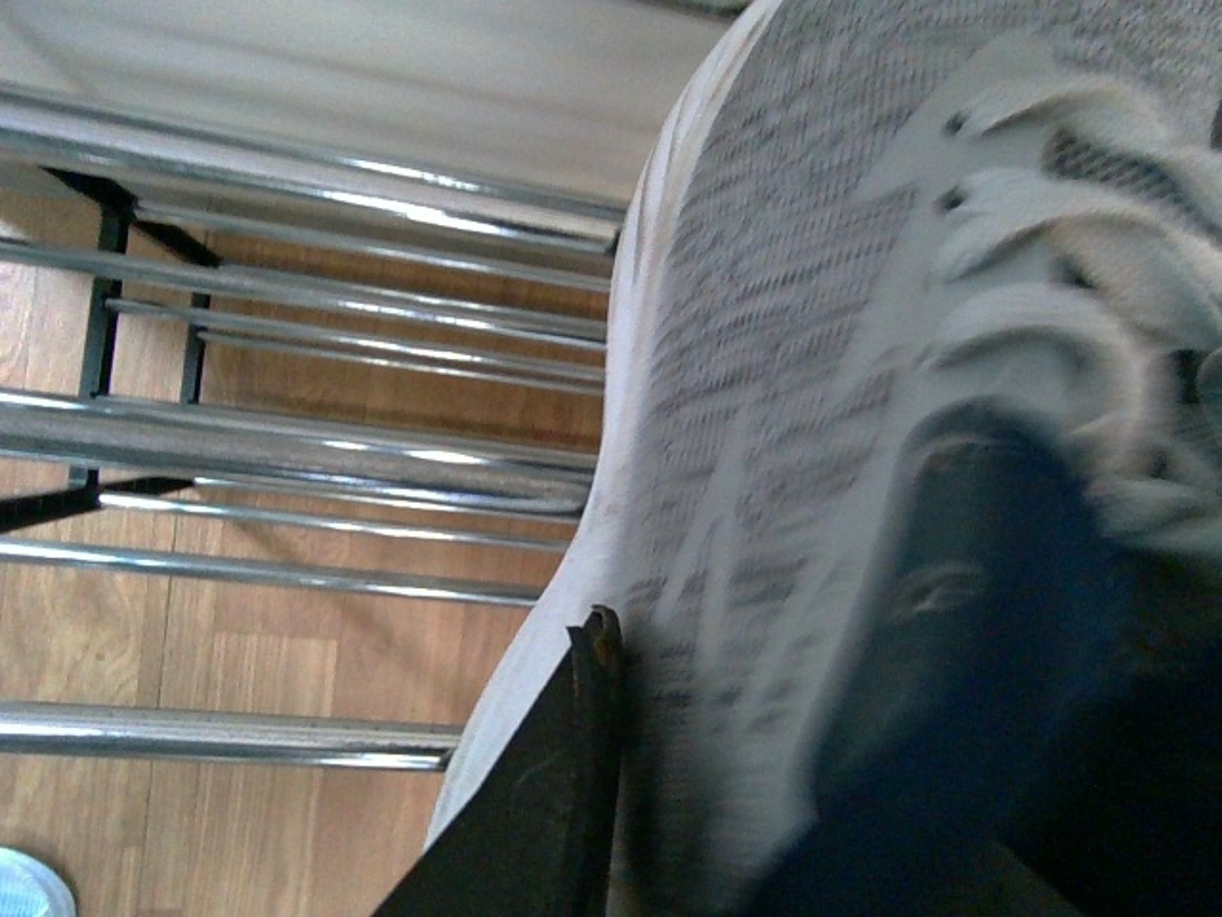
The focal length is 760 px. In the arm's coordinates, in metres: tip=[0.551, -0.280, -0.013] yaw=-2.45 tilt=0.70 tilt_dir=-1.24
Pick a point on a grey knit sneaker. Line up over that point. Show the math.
Grey knit sneaker: at (802, 383)
Going straight down, the gripper lands at: (677, 628)
Error right in the picture ≈ 0.007 m
Error up in the picture ≈ 0.029 m
Picture right, in the arm's axes = (cos(yaw), sin(yaw)) = (cos(-2.45), sin(-2.45)) = (-0.770, -0.638)
Picture up, in the arm's axes = (-sin(yaw), cos(yaw)) = (0.638, -0.770)
Move = error right × picture right + error up × picture up = 0.007 × (-0.770, -0.638) + 0.029 × (0.638, -0.770) = (0.013, -0.027) m
Target = tip + move = (0.551, -0.280) + (0.013, -0.027) = (0.564, -0.307) m
Distance to move = √(0.013² + (-0.027)²) = 0.030 m
Lined up to begin with (within 0.02 m)? 0.030 ≥ 0.02, so no
